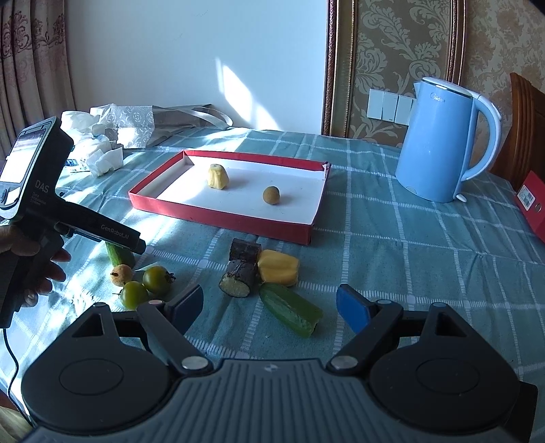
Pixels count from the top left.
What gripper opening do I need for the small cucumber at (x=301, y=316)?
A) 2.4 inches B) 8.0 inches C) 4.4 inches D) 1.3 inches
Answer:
D
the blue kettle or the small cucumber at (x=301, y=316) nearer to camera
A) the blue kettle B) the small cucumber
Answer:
B
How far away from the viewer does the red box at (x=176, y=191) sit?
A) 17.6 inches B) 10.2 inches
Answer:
A
